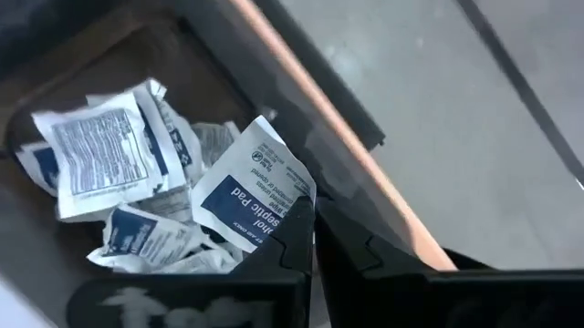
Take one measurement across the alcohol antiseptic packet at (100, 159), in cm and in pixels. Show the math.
Real size ≈ 4.6 cm
Edges: (86, 108), (114, 206)
Size in pixels = √((114 - 86)² + (206 - 108)²) = 102 px
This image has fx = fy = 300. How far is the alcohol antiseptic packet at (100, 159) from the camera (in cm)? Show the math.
Distance = focal length × real size / size in pixels = 300 × 4.6 / 102 = 13.5 cm
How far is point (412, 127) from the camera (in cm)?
96.6
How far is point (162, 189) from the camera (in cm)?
14.4
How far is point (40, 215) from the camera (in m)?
0.169
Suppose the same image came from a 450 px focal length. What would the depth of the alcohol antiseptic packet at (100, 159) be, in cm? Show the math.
Distance = focal length × real size / size in pixels = 450 × 4.6 / 102 = 20.3 cm
